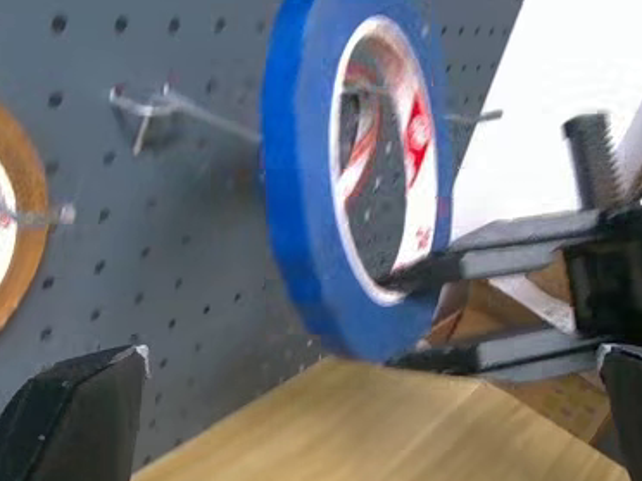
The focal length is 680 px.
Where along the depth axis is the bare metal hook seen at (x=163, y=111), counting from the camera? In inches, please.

10.4 inches

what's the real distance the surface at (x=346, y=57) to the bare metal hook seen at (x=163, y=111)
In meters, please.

0.108 meters

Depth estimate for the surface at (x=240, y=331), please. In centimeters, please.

39.8 centimeters

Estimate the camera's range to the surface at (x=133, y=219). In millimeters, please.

281 millimeters

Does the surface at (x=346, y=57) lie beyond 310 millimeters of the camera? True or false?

False

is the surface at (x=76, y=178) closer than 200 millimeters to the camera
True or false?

False

